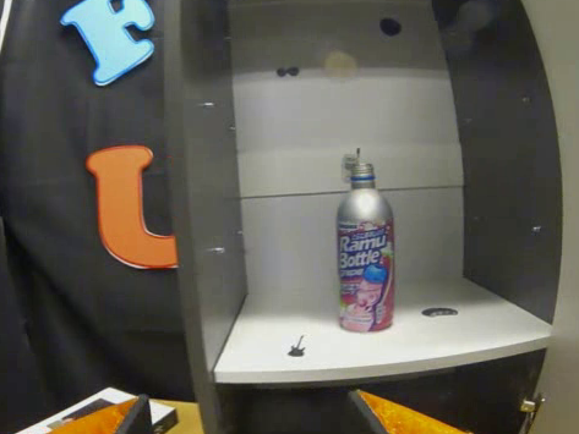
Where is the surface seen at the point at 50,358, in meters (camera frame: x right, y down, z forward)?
(-0.592, 0.403, 0.786)

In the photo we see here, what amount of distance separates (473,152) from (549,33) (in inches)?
10.17

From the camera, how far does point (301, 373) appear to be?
312mm

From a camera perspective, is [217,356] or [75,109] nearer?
[217,356]

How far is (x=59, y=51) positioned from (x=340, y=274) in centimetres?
89.9

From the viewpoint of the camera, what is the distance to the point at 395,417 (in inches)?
4.72

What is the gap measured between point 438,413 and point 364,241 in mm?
325

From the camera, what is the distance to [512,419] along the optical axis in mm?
349

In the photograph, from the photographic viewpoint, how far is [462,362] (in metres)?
0.308

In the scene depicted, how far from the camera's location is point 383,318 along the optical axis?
402 millimetres

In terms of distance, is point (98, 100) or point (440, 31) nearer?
point (440, 31)

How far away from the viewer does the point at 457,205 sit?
22.40 inches

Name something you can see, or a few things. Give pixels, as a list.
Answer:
- book (92, 406)

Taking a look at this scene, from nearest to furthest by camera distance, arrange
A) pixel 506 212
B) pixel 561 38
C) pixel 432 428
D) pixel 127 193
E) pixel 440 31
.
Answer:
pixel 432 428
pixel 561 38
pixel 506 212
pixel 440 31
pixel 127 193

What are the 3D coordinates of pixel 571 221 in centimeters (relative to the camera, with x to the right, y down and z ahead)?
(26.7, 0.2, 30.0)

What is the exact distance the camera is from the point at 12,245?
767mm

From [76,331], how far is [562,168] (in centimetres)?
96.9

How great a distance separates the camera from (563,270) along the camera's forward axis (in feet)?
1.017
